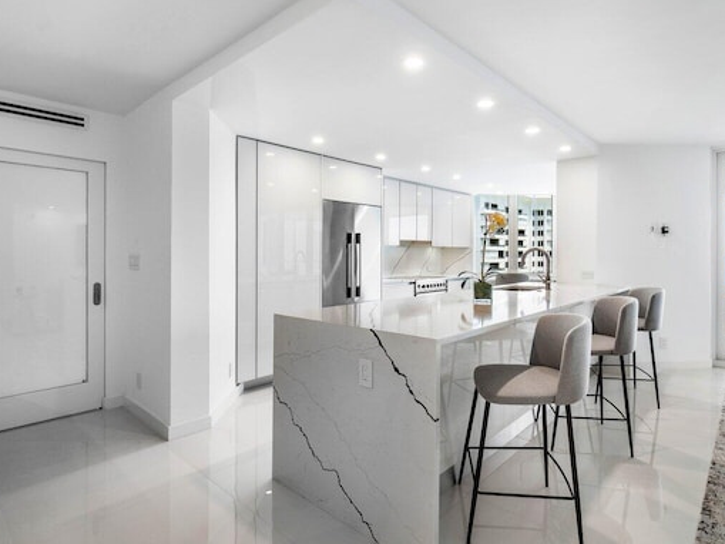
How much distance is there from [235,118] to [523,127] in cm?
228

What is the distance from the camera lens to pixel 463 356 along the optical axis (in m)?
2.38

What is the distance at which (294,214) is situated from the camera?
4.34 meters

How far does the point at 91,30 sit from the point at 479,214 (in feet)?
20.2

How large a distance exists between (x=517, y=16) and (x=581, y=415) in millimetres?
2805

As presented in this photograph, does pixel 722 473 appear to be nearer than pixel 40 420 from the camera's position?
Yes

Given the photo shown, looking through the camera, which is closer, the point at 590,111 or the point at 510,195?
the point at 590,111

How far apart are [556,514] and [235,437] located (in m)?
2.04

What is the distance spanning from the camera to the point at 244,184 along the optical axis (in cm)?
397

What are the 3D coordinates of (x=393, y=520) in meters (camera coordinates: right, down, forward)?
(0.13, 1.02, 1.87)

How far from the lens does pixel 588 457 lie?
2.64 m

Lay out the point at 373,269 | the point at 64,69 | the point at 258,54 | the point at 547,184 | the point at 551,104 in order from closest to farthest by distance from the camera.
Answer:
the point at 258,54
the point at 64,69
the point at 551,104
the point at 373,269
the point at 547,184

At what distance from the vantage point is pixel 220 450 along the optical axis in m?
2.93

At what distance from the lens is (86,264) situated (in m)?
3.70

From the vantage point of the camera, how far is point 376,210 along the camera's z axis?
5.21 m

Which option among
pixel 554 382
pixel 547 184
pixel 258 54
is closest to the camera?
pixel 554 382

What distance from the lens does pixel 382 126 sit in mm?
3644

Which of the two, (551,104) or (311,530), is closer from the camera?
(311,530)

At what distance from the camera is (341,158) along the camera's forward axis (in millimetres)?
4797

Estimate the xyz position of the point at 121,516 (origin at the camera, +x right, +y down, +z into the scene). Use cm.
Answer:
(-112, 115, 222)

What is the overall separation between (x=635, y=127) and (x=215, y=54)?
3.64 metres

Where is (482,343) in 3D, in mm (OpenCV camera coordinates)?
(679, 405, 2531)

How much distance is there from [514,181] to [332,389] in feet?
16.5
